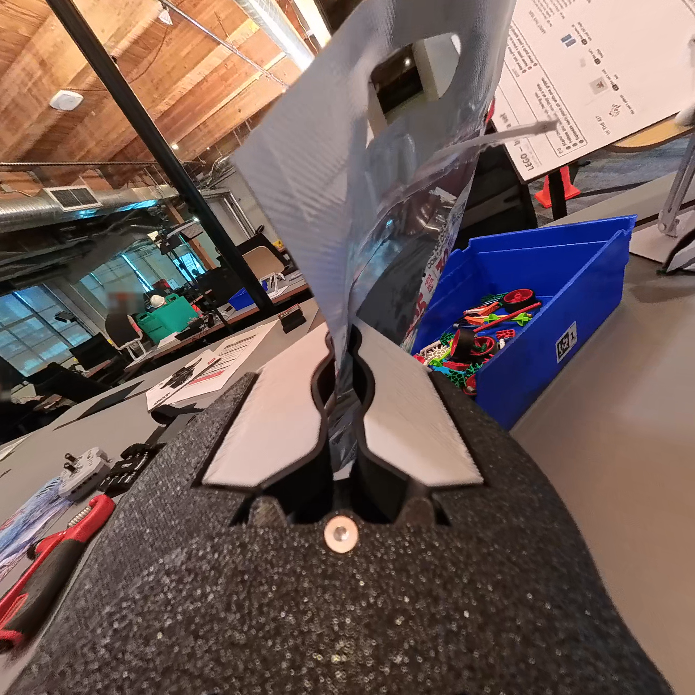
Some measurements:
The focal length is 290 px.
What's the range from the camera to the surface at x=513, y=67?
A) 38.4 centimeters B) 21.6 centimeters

A

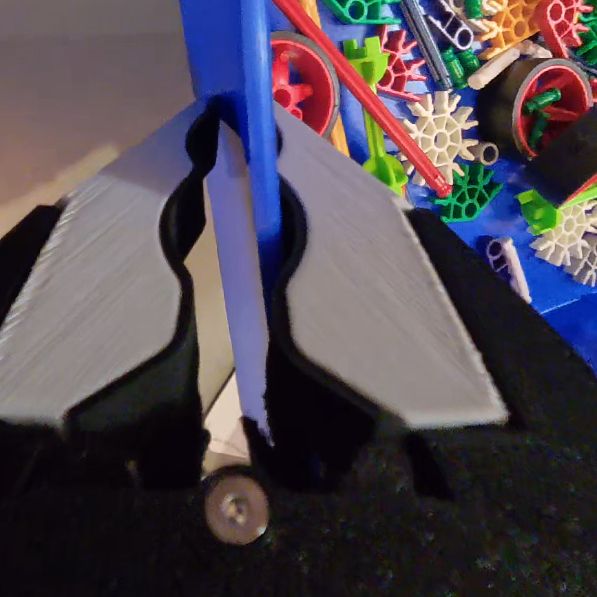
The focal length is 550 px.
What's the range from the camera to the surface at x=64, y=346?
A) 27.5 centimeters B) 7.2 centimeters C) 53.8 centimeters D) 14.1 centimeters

B

